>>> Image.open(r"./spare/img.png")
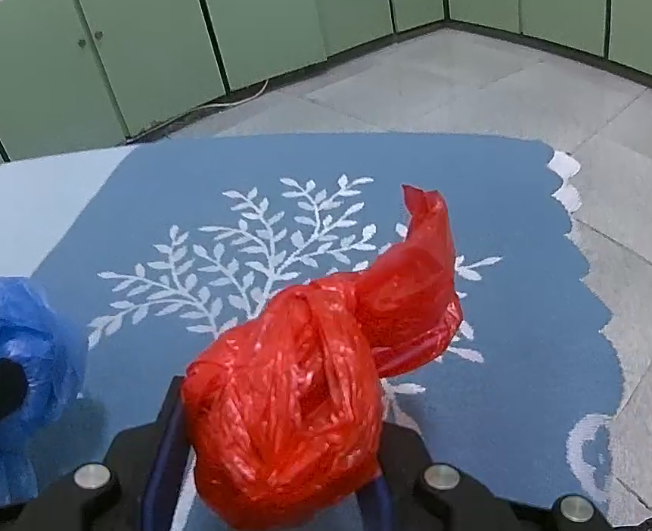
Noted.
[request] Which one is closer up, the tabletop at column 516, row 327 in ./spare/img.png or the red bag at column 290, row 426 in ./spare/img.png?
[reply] red bag
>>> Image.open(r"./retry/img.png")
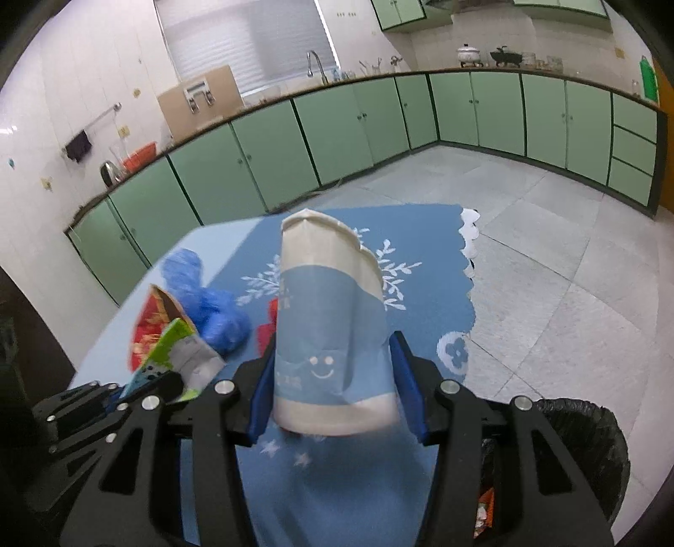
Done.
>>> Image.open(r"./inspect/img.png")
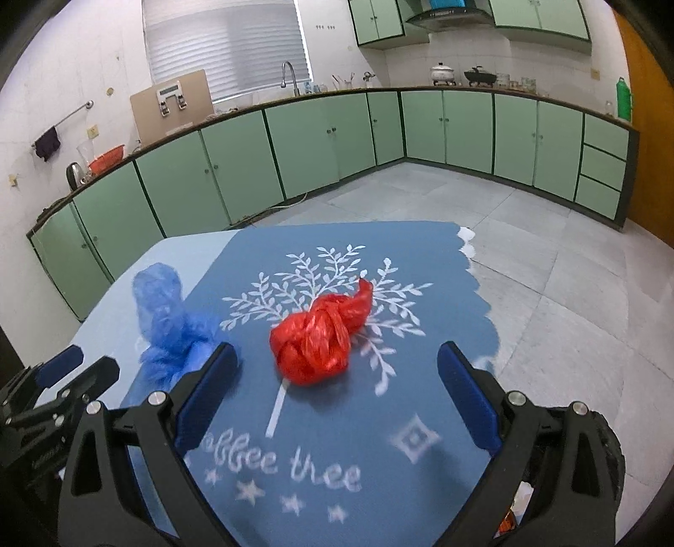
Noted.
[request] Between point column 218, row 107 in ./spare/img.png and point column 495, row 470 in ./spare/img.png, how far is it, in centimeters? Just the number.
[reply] 178.3
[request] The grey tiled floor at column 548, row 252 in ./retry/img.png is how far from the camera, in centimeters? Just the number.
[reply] 80.3
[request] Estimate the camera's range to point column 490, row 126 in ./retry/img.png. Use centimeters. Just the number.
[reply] 152.7
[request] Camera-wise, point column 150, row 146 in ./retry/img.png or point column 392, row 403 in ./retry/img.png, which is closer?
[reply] point column 392, row 403 in ./retry/img.png
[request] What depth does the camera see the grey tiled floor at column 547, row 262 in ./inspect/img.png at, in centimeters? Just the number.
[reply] 89.5
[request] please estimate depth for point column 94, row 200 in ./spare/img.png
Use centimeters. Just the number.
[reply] 31.3
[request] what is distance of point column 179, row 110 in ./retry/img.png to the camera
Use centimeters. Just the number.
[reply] 117.9
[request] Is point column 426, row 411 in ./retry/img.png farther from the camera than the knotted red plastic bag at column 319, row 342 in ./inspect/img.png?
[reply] No
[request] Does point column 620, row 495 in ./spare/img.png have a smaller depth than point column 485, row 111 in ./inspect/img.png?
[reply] Yes
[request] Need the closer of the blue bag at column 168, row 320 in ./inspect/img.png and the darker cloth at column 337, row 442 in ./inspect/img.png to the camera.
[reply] darker cloth
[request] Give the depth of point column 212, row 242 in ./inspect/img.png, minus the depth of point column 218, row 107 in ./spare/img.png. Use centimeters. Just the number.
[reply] -132.7
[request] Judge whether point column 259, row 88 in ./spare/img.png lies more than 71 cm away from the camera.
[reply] Yes
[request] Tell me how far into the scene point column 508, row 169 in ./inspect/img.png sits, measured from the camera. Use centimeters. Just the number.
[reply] 151.6
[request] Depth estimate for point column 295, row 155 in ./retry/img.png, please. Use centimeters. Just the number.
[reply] 155.7
